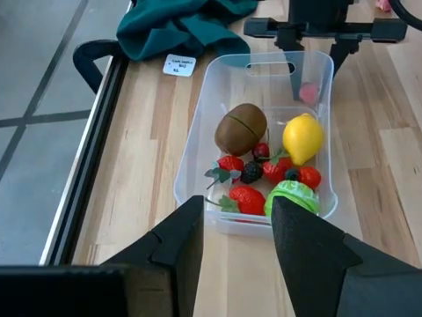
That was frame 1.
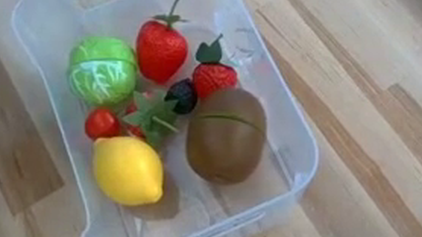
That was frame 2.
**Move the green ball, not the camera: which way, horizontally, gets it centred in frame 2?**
Right

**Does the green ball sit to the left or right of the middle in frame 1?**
Right

